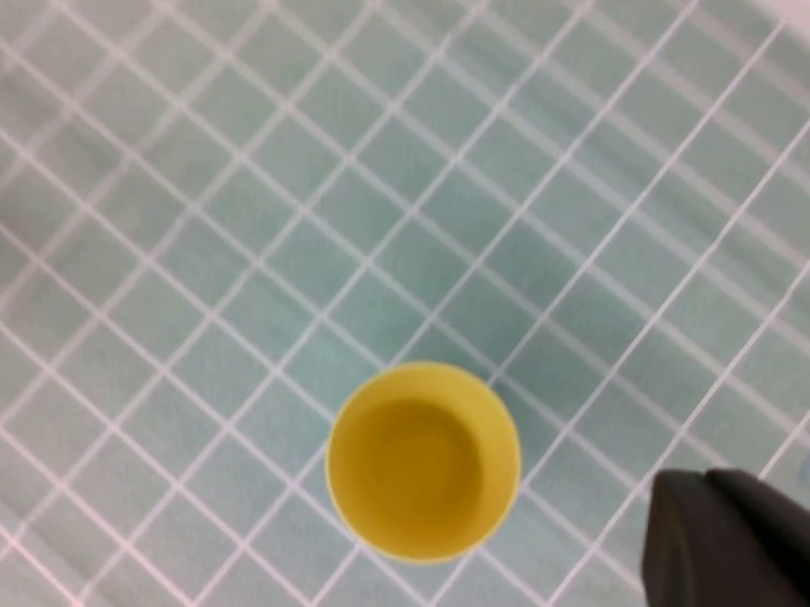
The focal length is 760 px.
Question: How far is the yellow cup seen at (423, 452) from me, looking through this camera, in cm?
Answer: 39.6 cm

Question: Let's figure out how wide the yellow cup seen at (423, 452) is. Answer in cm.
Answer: 8.2 cm

